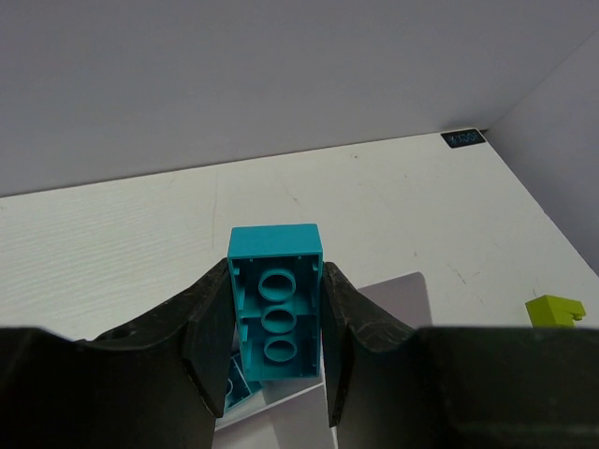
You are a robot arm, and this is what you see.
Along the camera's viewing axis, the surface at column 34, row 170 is 310 mm out.
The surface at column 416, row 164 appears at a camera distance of 555 mm.
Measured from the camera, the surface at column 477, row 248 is 508 mm away.
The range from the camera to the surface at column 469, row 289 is 462 mm.
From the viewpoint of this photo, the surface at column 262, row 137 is 417 mm away.
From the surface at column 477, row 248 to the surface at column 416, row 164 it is 151 mm.
